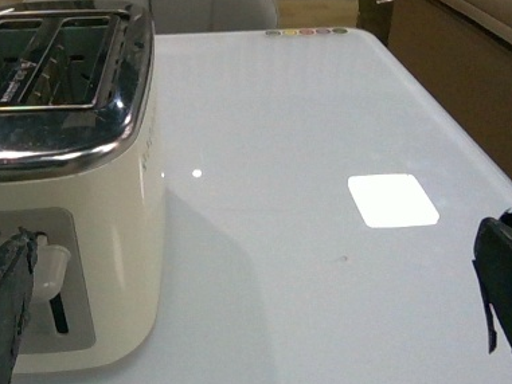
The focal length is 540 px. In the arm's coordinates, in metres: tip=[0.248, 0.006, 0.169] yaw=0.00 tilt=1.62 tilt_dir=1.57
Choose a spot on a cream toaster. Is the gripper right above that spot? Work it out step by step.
Cream toaster: pixel (14, 192)
Spot straight below the gripper: below the picture
Error right in the picture: about -0.095 m
Error up in the picture: about 0.133 m
Picture right, in the arm's axes = (cos(yaw), sin(yaw)) = (cos(0.00), sin(0.00)) = (1.000, 0.000)
Picture up, in the arm's axes = (-sin(yaw), cos(yaw)) = (0.000, 1.000)
Move = error right * picture right + error up * picture up = -0.095 * (1.000, 0.000) + 0.133 * (0.000, 1.000) = (-0.095, 0.133) m
New position = tip + move = (0.248, 0.006) + (-0.095, 0.133) = (0.153, 0.139) m
Length of the move = sqrt((-0.095)^2 + 0.133^2) = 0.163 m
Lined up (within 0.02 m)? 0.163 >= 0.02, so no
